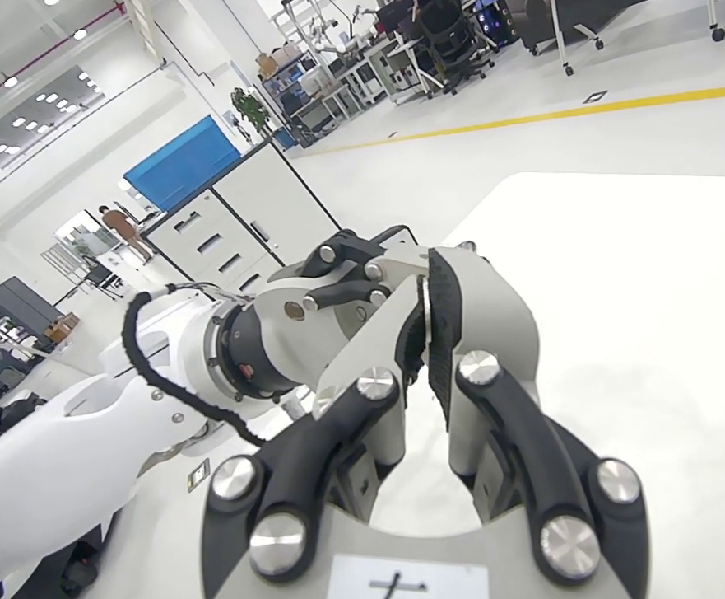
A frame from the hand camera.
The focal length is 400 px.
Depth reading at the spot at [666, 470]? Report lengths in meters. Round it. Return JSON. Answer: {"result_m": 0.2}
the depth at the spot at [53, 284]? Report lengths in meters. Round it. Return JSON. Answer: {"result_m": 5.3}
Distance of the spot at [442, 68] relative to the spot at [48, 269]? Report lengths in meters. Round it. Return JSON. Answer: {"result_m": 5.4}
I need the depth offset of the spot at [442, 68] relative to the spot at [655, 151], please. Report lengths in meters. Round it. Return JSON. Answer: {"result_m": 2.3}
